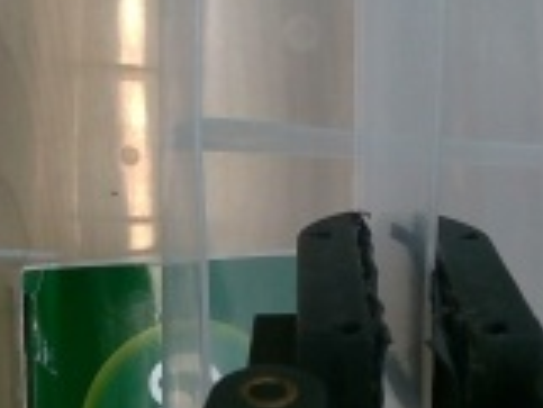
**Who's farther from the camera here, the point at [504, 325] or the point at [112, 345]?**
The point at [112, 345]

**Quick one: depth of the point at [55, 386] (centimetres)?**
Approximately 17.5 centimetres

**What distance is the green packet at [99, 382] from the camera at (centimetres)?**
Approximately 17.8 centimetres

